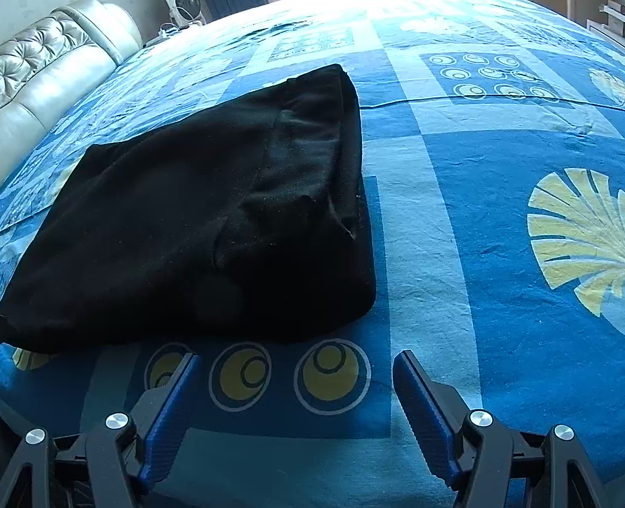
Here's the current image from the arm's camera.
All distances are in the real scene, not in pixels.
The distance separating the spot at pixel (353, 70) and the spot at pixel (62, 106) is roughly 129.7 centimeters.
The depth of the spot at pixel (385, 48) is 36.6 centimeters.
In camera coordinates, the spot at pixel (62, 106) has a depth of 89.3 centimeters.
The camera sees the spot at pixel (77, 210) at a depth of 20.0 centimeters.
